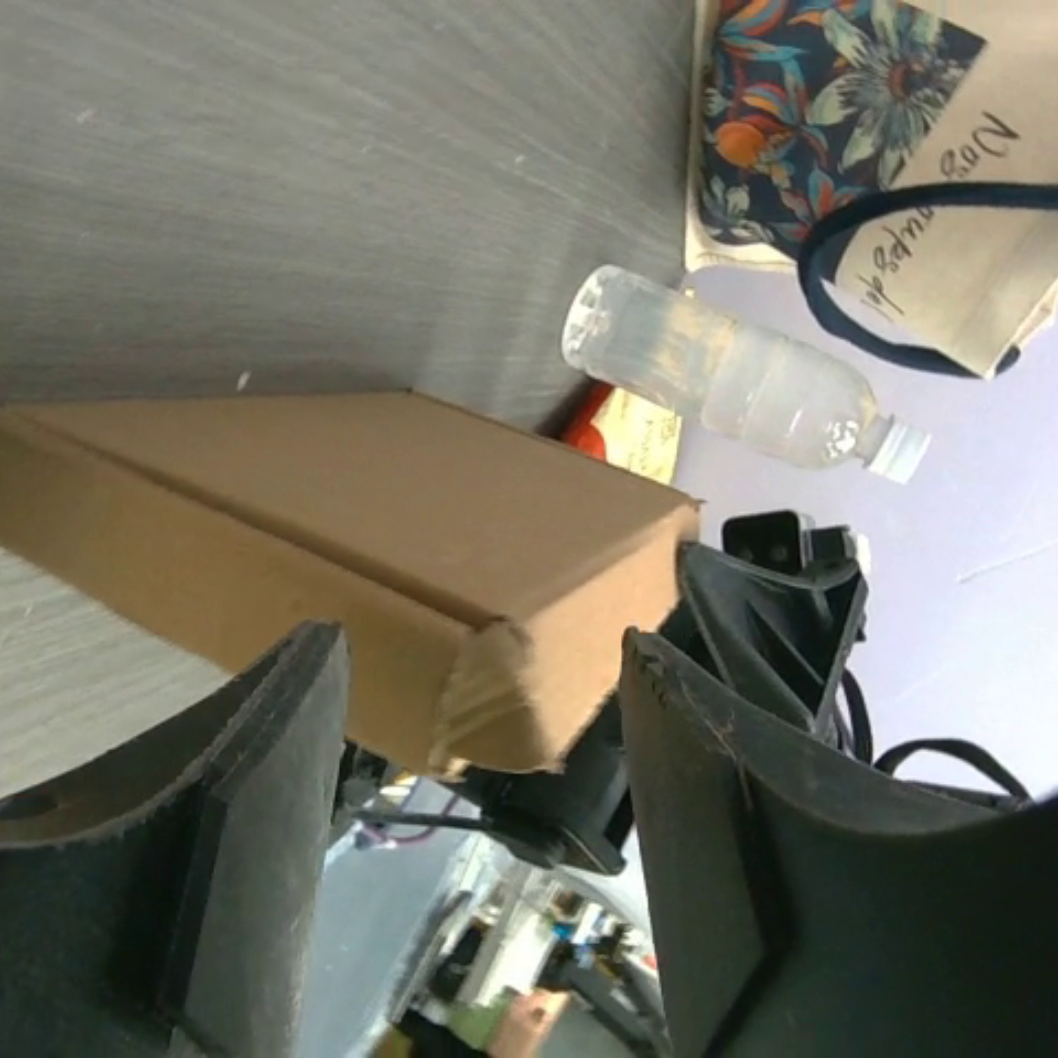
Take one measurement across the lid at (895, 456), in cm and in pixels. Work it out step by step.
True span ≈ 2.8 cm
Opposite edges: (886, 476), (911, 427)
Apparent span = √((911 − 886)² + (476 − 427)²) = 55 px
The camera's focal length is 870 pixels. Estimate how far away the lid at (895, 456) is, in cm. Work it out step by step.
Depth = focal length × true span ÷ apparent span = 870 × 2.8 ÷ 55 = 44.3 cm
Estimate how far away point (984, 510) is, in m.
0.699
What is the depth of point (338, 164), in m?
0.265
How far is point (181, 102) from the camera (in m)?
0.205
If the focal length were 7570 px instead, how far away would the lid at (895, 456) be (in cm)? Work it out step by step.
Depth = focal length × true span ÷ apparent span = 7570 × 2.8 ÷ 55 = 385.4 cm
